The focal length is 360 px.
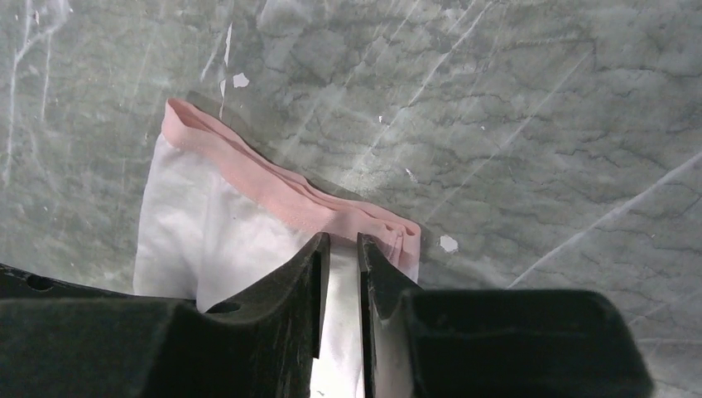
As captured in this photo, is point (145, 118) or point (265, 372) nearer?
point (265, 372)

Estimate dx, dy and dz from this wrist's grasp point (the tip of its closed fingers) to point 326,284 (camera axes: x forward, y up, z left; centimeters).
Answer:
(0.3, -1.8, 0.7)

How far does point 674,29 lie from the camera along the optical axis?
0.096 metres

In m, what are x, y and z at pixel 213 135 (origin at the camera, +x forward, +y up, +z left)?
(0.164, 0.028, 0.066)

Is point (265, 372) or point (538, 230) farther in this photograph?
point (538, 230)

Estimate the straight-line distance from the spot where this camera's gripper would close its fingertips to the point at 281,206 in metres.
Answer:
0.034

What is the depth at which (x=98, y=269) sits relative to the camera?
0.252 metres

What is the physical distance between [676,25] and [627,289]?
80 millimetres

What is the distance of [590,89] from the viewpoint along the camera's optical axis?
10.7cm

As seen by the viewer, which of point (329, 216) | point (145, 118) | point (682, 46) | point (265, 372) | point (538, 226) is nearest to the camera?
point (265, 372)

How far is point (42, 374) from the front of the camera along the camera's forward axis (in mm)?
30

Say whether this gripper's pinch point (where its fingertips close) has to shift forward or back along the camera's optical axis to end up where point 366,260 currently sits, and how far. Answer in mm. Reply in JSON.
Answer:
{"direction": "back", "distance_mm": 36}

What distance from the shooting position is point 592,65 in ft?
0.346

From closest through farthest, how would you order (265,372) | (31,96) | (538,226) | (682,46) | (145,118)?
(265,372), (682,46), (538,226), (145,118), (31,96)

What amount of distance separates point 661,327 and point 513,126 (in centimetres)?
8.3

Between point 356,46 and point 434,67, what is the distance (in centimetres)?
3.0

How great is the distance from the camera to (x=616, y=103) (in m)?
0.106

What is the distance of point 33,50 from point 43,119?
4.2 centimetres

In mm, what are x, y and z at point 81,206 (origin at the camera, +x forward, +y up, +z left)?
(237, -6, 184)

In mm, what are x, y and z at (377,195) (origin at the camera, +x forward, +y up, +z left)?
(146, 1, -8)

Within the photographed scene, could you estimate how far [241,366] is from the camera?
5.2 centimetres

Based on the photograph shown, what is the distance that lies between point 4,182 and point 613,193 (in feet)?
1.259

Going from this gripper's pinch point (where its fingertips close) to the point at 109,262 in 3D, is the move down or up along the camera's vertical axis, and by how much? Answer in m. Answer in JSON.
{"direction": "down", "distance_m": 0.026}

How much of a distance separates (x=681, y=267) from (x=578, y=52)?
0.074 m

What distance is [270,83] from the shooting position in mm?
151

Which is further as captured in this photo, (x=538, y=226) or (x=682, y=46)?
(x=538, y=226)

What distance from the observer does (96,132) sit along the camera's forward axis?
8.21 inches
